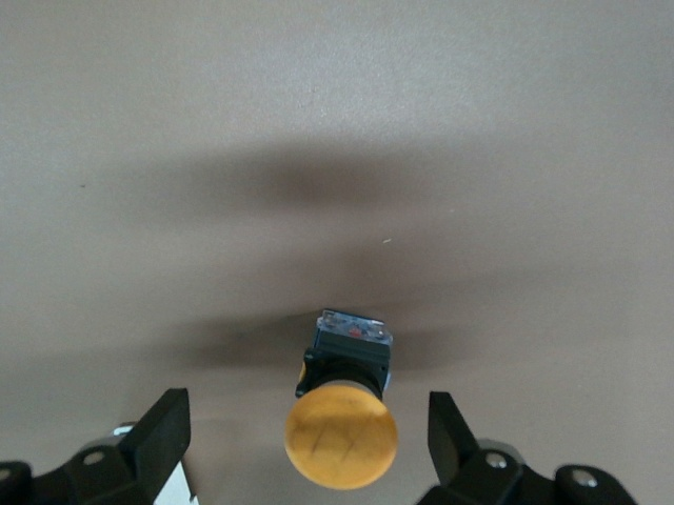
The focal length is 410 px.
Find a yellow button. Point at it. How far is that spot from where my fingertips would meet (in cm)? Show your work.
Where the fingertips would meet: at (312, 402), depth ≈ 16.4 cm
Yellow button: at (340, 430), depth ≈ 13.4 cm
Forward = object depth − fingertip depth = 13.4 − 16.4 = -3.0 cm
Right of the fingertips ≈ 1.1 cm
Down from the fingertips ≈ -0.1 cm
Distance = √(forward² + right² + down²) = √((-3.0)² + 1.1² + (-0.1)²) = 3.2 cm
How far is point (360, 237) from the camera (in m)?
0.196
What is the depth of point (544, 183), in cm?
18.9
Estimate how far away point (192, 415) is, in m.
0.223
